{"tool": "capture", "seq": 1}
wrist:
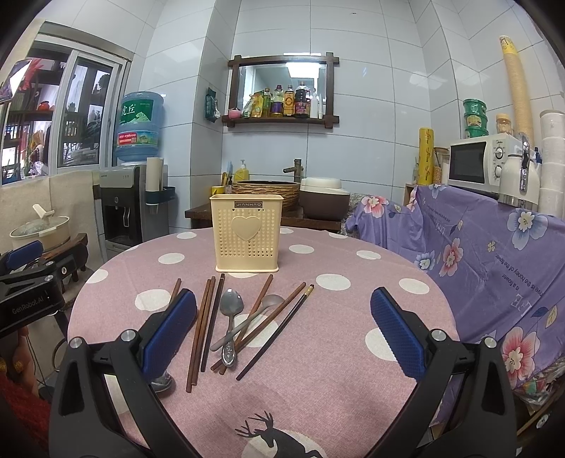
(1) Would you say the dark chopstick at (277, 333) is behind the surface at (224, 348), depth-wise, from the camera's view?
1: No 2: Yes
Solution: 2
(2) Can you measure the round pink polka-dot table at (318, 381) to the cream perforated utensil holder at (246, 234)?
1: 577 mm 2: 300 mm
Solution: 2
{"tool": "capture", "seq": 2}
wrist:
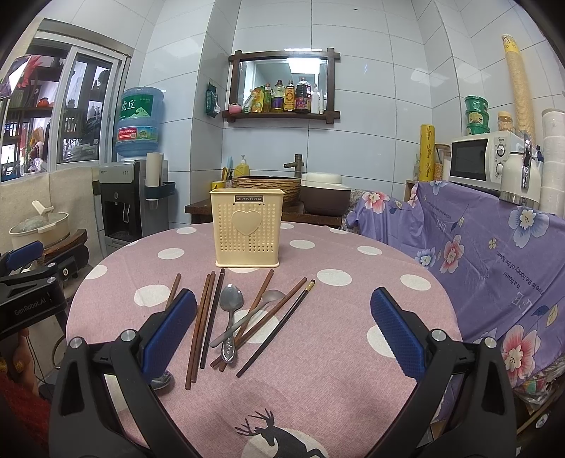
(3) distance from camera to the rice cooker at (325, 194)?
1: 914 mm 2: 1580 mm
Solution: 1
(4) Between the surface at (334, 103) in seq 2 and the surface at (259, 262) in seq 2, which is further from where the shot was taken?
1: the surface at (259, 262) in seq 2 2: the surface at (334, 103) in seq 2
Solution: 2
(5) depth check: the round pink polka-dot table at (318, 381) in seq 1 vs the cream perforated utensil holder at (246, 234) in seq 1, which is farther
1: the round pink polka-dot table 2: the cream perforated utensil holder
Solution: 2
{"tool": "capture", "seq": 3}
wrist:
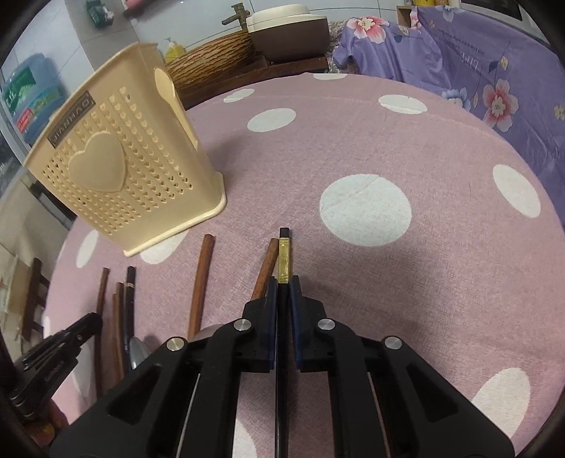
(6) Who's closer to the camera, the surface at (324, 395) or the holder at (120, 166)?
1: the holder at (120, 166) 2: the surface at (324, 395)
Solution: 2
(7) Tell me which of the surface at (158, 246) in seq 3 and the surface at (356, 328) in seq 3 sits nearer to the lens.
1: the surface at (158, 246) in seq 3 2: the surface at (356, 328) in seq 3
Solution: 2
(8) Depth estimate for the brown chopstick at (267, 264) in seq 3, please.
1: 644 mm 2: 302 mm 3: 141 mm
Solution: 3
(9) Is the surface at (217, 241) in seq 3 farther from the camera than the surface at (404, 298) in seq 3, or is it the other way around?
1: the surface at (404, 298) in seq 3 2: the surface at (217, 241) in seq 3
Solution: 2
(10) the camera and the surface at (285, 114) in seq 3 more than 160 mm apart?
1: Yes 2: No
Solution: 1
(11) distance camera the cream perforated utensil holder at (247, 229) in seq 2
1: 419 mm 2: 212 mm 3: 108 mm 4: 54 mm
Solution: 1
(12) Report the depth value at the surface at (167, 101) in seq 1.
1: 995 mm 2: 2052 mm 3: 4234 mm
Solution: 1
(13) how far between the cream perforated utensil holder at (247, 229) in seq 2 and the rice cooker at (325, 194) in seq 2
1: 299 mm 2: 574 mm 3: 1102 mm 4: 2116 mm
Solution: 2
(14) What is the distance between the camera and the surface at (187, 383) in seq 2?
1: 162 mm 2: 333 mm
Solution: 1
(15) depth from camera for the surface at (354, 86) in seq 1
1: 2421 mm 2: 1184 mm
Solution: 2
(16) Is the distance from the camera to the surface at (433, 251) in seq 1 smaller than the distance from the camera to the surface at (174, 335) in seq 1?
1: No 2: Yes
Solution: 1
